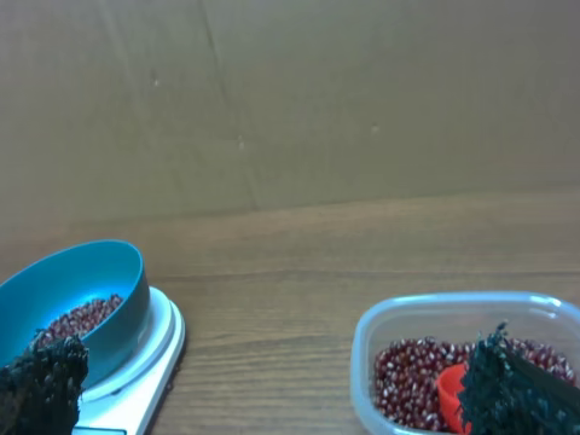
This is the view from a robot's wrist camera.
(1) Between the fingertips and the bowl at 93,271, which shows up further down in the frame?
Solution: the fingertips
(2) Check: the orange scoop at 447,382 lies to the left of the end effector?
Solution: no
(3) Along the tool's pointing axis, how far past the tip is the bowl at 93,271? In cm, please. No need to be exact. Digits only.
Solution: 30
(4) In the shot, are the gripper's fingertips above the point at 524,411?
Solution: yes
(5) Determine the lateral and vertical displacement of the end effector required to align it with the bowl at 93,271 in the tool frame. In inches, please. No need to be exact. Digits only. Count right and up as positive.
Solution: (-8, -7)
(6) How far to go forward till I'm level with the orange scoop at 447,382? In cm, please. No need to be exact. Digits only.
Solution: 13
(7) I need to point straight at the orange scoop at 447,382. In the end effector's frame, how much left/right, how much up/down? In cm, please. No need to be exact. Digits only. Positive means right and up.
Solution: (12, -15)
